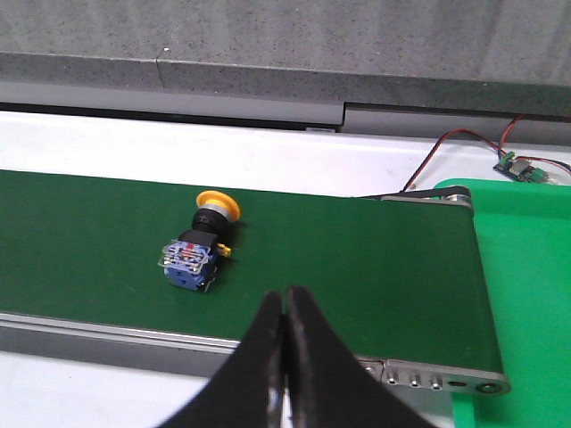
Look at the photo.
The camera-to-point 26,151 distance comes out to 0.554 meters.
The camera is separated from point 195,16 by 0.603 meters.
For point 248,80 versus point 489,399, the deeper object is point 248,80.
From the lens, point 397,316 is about 0.313 meters away.
